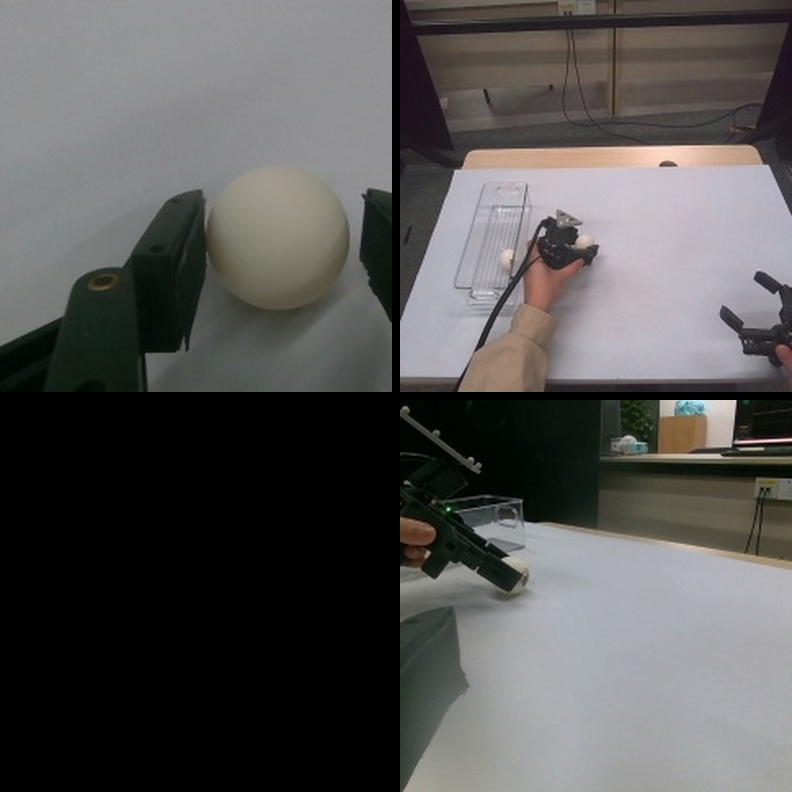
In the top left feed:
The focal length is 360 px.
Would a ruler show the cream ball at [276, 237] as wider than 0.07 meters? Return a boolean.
False

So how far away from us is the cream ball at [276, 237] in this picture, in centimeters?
7.6

